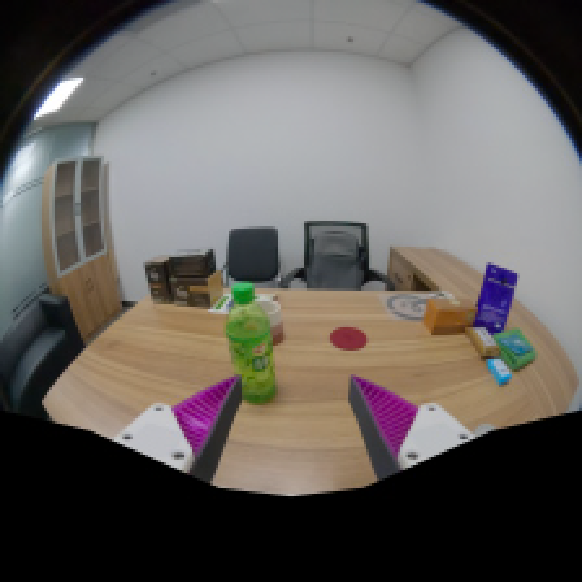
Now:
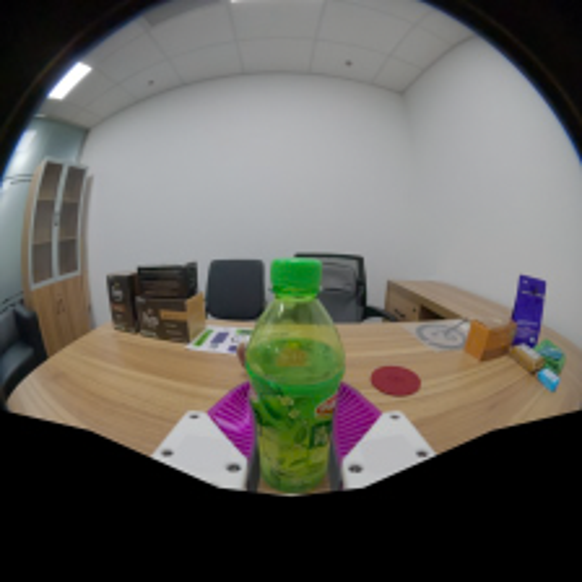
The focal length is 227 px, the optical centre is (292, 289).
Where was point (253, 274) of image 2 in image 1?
[268, 240]
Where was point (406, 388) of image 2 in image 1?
[353, 345]
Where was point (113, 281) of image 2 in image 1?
[150, 267]
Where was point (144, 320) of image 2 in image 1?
[177, 294]
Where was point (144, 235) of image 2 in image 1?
[166, 210]
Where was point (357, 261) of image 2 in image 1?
[361, 228]
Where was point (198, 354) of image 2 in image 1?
[218, 315]
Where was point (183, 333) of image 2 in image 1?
[206, 301]
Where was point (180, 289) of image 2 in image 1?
[202, 271]
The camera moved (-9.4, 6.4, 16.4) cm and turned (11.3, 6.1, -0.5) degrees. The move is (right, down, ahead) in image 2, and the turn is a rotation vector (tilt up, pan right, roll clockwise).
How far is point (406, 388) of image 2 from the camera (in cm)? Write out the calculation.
In image 1: (353, 345)
Lens distortion: too large to triangulate
Estimated depth ≈ 29.8 cm
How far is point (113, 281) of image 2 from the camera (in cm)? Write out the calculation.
In image 1: (150, 267)
Lens distortion: too large to triangulate
Estimated depth ≈ 41.9 cm
